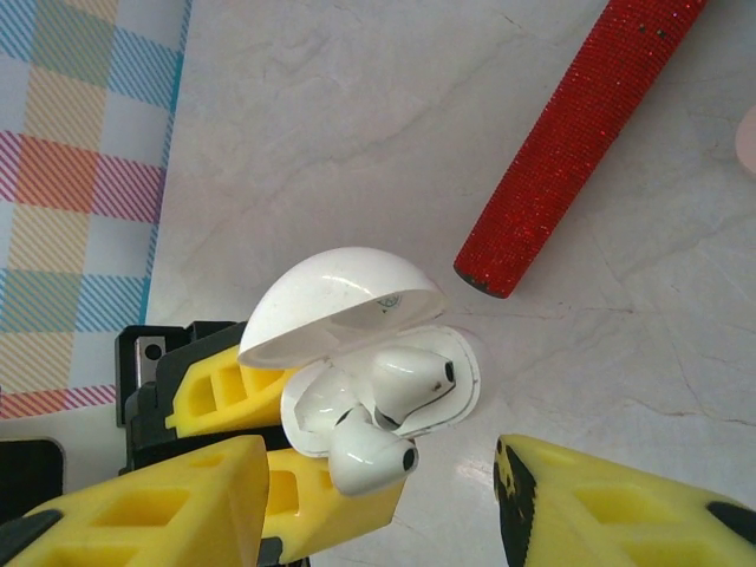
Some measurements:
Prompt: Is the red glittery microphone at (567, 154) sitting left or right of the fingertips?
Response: Right.

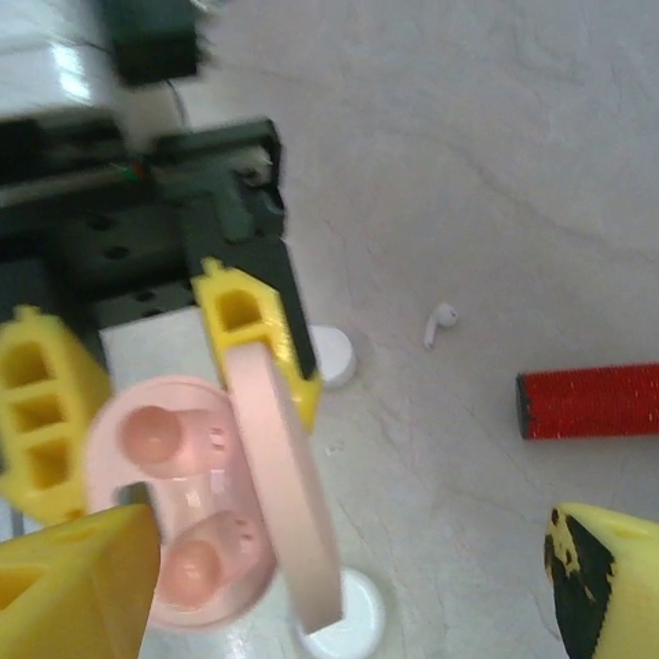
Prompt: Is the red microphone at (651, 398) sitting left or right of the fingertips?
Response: Right.

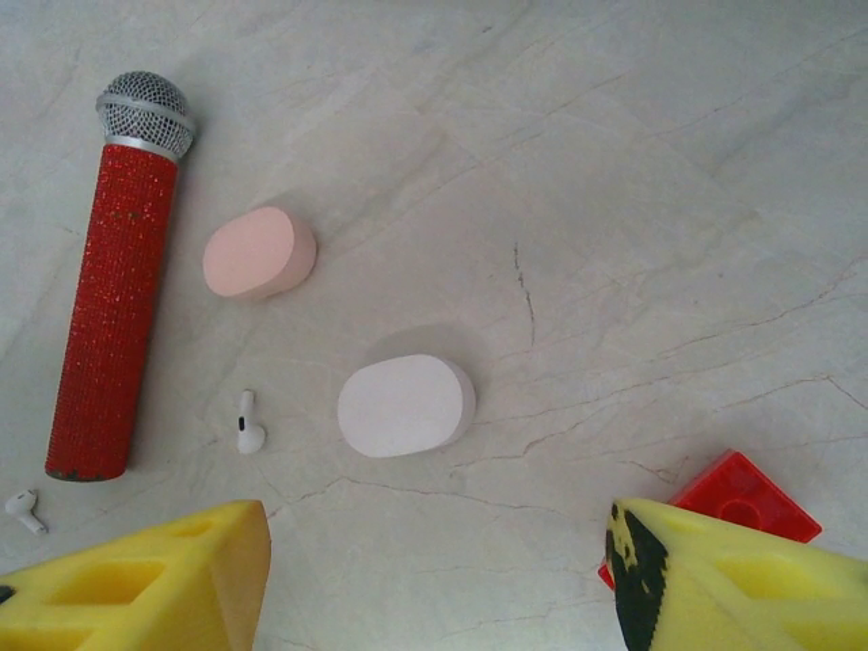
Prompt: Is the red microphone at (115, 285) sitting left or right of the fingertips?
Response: Left.

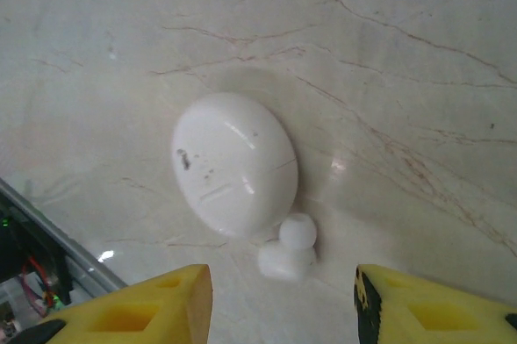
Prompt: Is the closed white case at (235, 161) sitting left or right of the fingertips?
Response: Left.

